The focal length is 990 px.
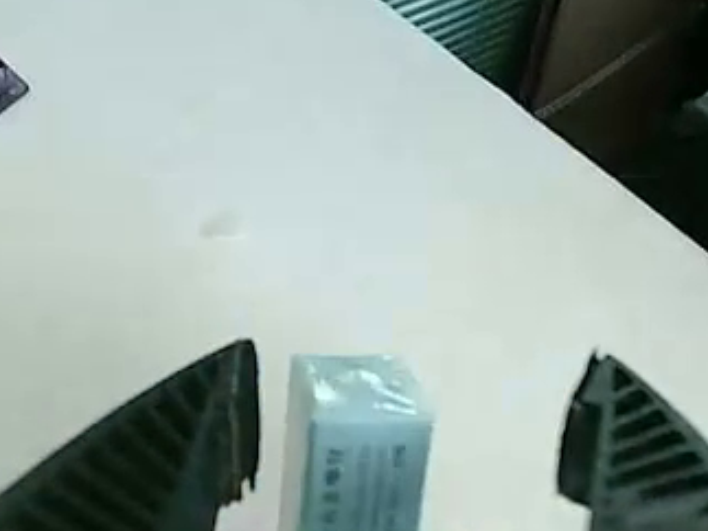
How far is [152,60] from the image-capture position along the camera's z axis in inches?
21.61

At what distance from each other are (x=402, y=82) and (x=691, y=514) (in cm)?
49.9

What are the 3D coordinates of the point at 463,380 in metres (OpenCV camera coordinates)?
(0.049, 0.052, 0.451)

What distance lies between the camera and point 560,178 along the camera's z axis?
551 mm

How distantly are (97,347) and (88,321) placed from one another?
0.58 inches

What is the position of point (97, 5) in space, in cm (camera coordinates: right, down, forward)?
(-15.1, -15.3, 57.0)

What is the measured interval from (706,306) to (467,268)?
4.87 inches

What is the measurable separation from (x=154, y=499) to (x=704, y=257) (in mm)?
473

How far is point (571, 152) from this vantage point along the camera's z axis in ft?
1.86

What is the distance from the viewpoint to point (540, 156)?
0.56 metres

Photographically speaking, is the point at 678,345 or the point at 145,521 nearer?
the point at 145,521

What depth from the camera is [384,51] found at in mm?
594

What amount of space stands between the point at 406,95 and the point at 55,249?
0.23 m

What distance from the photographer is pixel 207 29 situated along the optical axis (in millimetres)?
576

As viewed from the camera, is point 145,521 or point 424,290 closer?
point 145,521

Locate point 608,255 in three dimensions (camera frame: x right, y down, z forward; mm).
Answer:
(132, -5, 519)

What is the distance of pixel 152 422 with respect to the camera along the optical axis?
115mm

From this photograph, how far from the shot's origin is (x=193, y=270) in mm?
460

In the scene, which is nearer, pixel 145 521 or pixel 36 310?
pixel 145 521

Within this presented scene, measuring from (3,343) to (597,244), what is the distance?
29.9cm

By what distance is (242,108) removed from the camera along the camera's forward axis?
0.54 m
